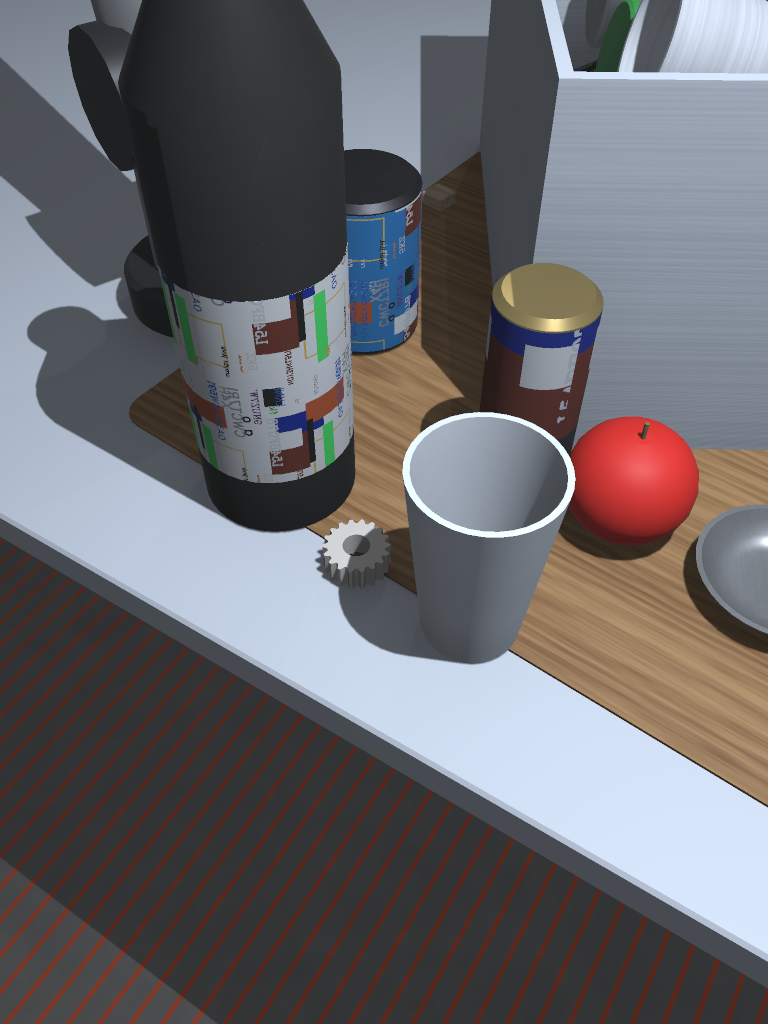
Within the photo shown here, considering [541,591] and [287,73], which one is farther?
[541,591]

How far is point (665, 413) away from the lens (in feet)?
1.734

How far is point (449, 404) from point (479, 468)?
157mm

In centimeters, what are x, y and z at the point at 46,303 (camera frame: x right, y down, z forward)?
(-24.2, -14.9, 64.9)

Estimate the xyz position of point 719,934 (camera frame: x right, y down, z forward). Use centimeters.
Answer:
(13.8, 17.4, 37.2)

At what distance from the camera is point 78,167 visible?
774 mm

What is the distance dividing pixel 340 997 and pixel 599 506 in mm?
979

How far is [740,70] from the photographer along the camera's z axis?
0.486 meters

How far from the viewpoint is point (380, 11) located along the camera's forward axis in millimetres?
995

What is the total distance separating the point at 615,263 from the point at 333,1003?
1.073m

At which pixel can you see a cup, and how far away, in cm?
(487, 495), 43.7 cm

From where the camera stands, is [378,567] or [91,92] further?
[91,92]

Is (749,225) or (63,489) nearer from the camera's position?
(749,225)

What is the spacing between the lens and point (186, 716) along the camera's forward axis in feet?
4.771

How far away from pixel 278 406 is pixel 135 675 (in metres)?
1.171

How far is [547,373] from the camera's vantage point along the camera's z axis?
435mm

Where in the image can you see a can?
[541, 346]

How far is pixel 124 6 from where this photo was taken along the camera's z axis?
0.482 m

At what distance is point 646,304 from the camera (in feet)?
1.546
